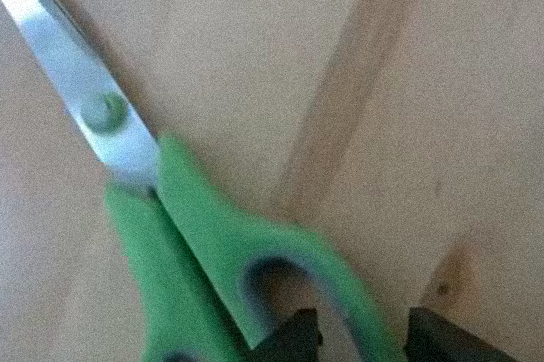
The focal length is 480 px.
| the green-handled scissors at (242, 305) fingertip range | 3 cm |
